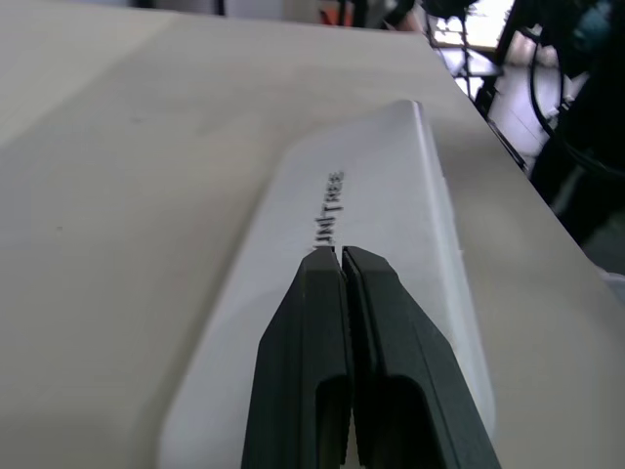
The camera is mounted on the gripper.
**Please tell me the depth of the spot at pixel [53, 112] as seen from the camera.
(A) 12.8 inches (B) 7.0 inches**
(A) 12.8 inches

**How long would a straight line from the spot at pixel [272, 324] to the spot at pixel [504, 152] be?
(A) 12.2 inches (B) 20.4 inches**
(A) 12.2 inches

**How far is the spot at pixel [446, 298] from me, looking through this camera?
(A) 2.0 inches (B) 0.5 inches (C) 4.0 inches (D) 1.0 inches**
(C) 4.0 inches

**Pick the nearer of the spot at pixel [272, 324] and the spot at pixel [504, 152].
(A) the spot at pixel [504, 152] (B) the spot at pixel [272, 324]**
(B) the spot at pixel [272, 324]

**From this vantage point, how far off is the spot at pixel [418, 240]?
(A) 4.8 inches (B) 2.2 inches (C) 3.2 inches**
(A) 4.8 inches

